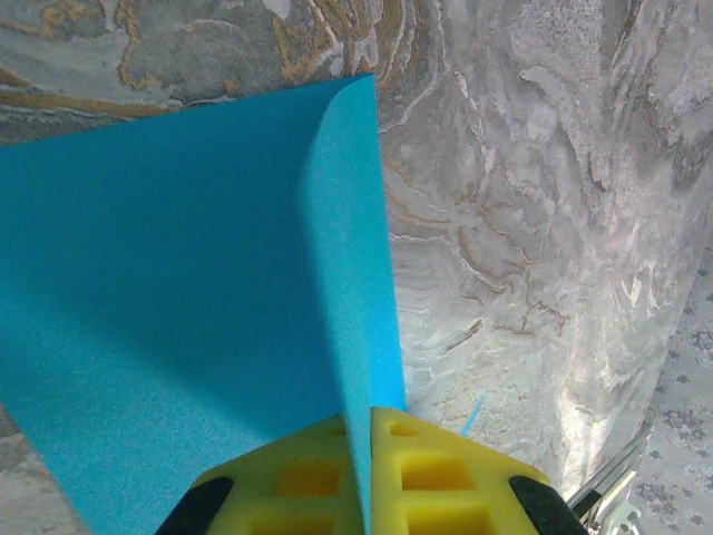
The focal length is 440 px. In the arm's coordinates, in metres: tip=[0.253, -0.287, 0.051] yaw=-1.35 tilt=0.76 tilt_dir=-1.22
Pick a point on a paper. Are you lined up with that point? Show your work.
Paper: pixel (198, 309)
Going straight down, the gripper lands at: (283, 370)
Gap right in the image ≈ -0.018 m
Gap up in the image ≈ 0.024 m
Image right, in the arm's axes = (cos(yaw), sin(yaw)) = (cos(-1.35), sin(-1.35)) = (0.219, -0.976)
Image up, in the arm's axes = (-sin(yaw), cos(yaw)) = (0.976, 0.219)
Move = gap right * image right + gap up * image up = -0.018 * (0.219, -0.976) + 0.024 * (0.976, 0.219) = (0.019, 0.023) m
Goal = tip + move = (0.253, -0.287) + (0.019, 0.023) = (0.272, -0.264) m
Distance to move = sqrt(0.019^2 + 0.023^2) = 0.030 m
Lined up (within 0.02 m)? 0.030 >= 0.02, so no
